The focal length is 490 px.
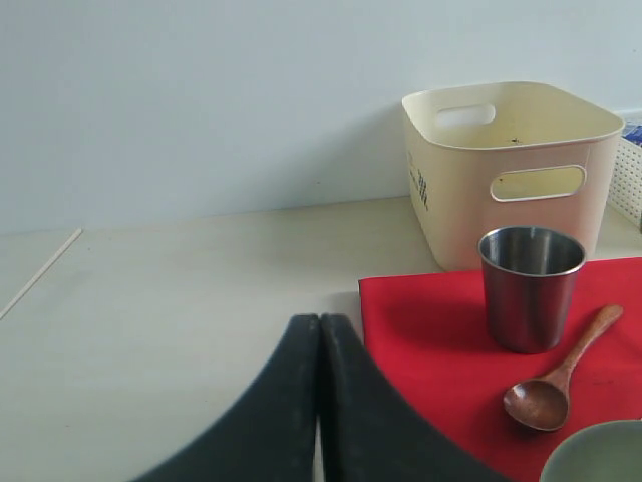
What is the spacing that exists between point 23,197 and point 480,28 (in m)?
0.629

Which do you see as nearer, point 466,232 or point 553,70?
point 466,232

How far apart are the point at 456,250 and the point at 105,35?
46.4 centimetres

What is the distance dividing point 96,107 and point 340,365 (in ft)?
2.041

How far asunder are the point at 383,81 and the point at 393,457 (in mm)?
585

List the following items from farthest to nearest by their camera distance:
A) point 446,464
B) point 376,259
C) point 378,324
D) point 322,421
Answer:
point 376,259, point 378,324, point 322,421, point 446,464

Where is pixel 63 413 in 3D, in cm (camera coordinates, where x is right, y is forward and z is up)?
(-20.0, 39.1, -15.2)

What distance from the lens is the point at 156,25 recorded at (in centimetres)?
57.5

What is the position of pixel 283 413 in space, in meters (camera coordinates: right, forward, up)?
(-0.005, 0.075, -0.029)

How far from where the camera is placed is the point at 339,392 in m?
0.082

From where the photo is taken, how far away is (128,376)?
0.422m

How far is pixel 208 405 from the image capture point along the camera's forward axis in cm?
38.2

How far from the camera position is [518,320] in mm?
363

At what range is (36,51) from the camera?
23.13 inches

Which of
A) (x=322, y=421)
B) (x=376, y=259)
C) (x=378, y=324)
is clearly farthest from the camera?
(x=376, y=259)

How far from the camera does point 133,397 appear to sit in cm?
39.8

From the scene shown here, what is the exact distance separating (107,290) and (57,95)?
0.255m

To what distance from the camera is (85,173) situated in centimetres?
66.3

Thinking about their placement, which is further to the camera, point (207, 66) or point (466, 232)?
point (207, 66)

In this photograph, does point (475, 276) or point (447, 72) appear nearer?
point (475, 276)

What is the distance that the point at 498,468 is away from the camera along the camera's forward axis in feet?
0.966

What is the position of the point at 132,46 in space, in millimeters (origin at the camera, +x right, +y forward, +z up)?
(-219, 586, 202)

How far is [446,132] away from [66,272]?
19.75 inches
